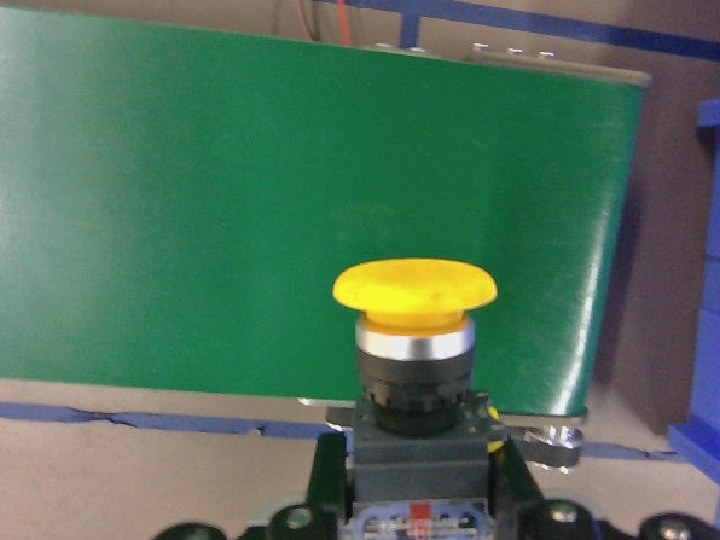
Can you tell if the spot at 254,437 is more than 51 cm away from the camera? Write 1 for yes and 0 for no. 0
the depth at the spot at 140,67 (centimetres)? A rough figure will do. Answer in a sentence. Measured from the camera, the spot at 140,67 is 22 cm away.
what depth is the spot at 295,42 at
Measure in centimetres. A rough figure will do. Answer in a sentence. The spot at 295,42 is at a depth of 22 cm.
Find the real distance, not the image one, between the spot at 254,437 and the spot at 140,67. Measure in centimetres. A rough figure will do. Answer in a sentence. A straight line from the spot at 254,437 to the spot at 140,67 would be 21 cm long.
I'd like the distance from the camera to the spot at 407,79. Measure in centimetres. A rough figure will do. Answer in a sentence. The distance between the lens and the spot at 407,79 is 23 cm.
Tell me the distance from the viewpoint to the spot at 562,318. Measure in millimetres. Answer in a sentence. Relative to the camera, the spot at 562,318 sits at a depth of 251 mm.
